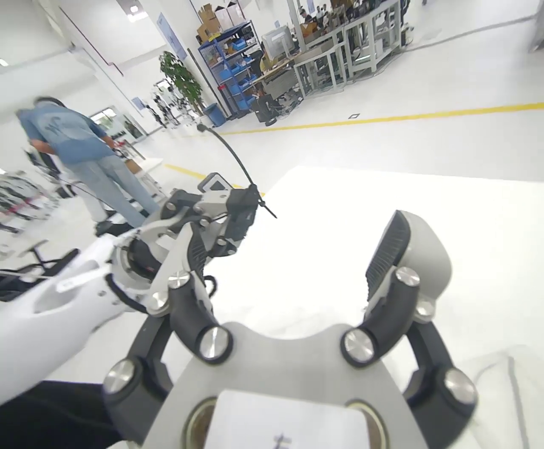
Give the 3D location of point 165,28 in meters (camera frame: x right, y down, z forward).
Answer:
(-2.646, -3.894, 4.059)

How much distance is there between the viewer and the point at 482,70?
6.780ft

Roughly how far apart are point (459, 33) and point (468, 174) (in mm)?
3438

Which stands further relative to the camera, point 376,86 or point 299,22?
point 299,22

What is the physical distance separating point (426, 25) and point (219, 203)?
587.1 centimetres

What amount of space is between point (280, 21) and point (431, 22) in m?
3.103

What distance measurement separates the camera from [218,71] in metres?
4.560

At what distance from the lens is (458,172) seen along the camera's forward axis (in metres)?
1.312

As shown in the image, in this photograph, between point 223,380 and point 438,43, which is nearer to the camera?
point 223,380

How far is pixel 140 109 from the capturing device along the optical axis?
561.6cm

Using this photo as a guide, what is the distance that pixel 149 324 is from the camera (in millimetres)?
72

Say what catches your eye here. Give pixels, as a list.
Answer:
- thin black zip tie (239, 163)

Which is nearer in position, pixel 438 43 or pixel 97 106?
pixel 438 43

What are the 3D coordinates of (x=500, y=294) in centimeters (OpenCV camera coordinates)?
(31.9, 12.7, 28.4)

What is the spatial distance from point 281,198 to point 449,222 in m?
0.468

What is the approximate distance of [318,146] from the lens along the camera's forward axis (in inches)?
93.17

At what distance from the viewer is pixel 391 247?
3.41 inches

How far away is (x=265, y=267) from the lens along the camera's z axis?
0.490 m
